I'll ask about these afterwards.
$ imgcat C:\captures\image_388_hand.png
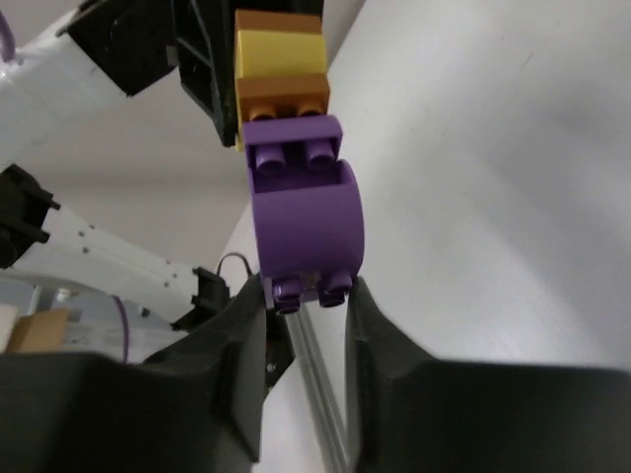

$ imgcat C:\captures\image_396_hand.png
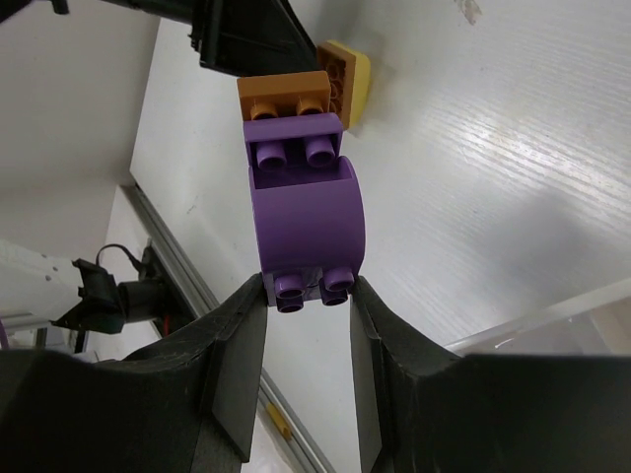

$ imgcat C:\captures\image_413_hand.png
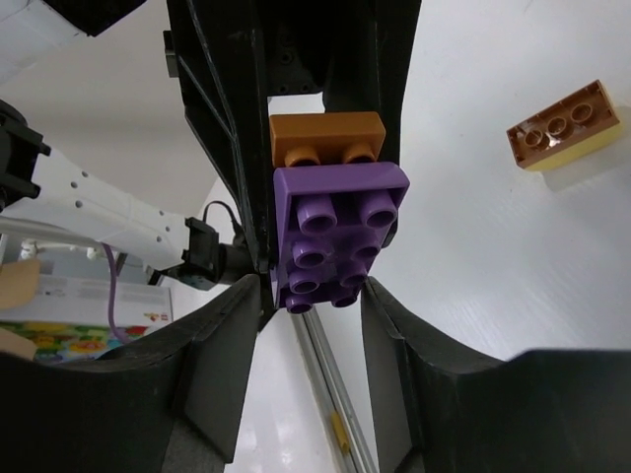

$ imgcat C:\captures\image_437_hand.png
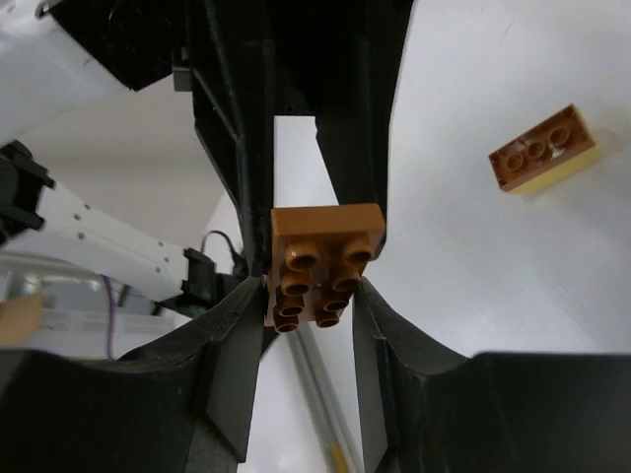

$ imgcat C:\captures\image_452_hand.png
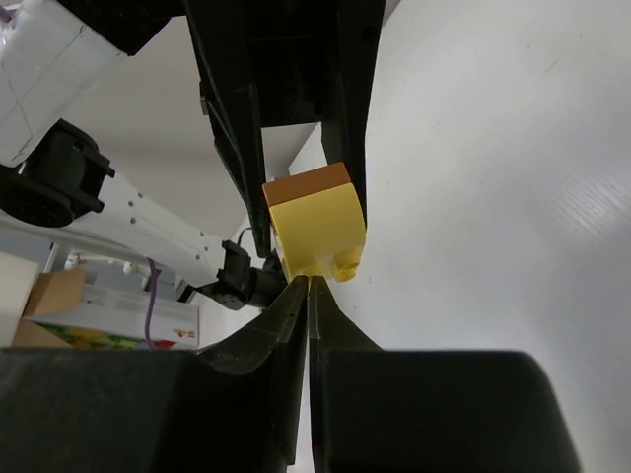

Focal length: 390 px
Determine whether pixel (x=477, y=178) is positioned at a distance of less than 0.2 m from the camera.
nope

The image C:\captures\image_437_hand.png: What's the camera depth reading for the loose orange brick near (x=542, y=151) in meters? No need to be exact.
0.26 m

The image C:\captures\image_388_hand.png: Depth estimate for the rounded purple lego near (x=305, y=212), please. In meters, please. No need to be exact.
0.11 m

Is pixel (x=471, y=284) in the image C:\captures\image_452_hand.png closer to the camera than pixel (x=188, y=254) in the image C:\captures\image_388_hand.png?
yep

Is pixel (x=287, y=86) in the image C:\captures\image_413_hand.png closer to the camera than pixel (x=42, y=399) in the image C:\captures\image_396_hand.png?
nope

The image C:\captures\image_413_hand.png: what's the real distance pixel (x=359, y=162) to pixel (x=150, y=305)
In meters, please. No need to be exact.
0.89 m

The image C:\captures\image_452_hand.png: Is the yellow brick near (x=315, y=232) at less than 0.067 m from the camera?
nope

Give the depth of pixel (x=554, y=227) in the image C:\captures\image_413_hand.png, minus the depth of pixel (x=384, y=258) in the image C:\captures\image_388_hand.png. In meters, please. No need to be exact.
-0.15 m

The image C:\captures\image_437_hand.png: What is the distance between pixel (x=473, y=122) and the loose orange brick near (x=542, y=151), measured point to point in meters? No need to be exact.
0.10 m

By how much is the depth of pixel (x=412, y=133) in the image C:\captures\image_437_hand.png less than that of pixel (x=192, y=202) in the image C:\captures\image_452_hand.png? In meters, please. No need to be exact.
0.43 m

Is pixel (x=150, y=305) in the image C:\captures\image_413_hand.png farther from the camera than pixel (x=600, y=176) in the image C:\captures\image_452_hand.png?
yep

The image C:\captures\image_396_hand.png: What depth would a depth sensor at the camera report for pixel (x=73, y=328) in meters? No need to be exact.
0.48 m

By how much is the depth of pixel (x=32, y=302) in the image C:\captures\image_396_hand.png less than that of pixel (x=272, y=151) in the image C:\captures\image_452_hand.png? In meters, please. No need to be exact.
0.37 m

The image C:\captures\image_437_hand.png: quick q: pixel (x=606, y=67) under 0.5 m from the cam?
yep

